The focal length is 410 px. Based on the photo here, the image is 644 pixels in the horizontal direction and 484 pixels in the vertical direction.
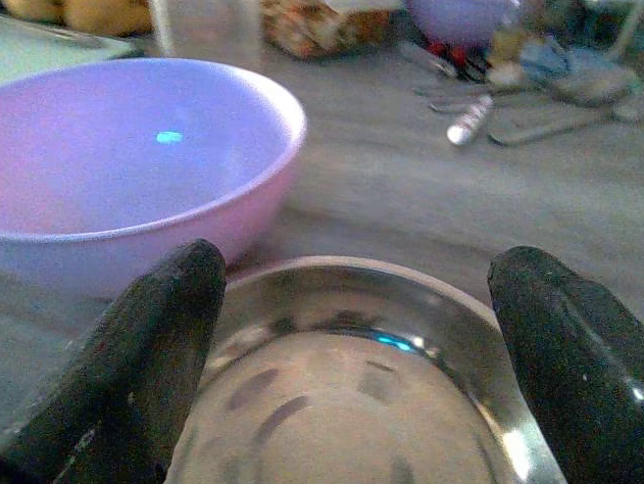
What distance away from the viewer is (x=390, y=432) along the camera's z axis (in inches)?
5.14

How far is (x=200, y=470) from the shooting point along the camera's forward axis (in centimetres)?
12.3

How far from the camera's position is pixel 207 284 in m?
0.088

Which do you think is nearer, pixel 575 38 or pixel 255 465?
pixel 255 465

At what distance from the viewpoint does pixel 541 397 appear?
0.077 m

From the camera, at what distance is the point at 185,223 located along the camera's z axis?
116mm

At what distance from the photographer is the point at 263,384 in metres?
0.141

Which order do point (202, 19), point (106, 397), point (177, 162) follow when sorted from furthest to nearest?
point (202, 19), point (177, 162), point (106, 397)

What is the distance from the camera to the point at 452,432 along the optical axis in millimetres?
130

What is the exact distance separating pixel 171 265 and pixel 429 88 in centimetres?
31.8

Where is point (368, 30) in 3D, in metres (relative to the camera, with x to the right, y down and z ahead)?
(0.043, -0.195, 0.377)

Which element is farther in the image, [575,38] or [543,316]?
[575,38]

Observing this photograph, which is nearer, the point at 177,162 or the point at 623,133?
the point at 177,162

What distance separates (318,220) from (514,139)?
165 mm

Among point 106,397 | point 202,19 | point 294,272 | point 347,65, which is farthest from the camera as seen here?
point 347,65

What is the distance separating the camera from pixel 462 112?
0.312 meters

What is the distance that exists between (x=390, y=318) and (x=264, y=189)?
2.52 inches

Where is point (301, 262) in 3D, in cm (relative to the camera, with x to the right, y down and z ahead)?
(-0.7, 0.8, 15.2)

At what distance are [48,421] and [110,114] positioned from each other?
0.609 ft

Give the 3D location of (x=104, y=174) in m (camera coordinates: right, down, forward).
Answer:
(-0.105, -0.033, 0.199)

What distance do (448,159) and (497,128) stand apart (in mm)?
64

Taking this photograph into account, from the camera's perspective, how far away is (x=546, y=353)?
74 mm

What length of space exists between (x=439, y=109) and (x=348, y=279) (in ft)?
0.706
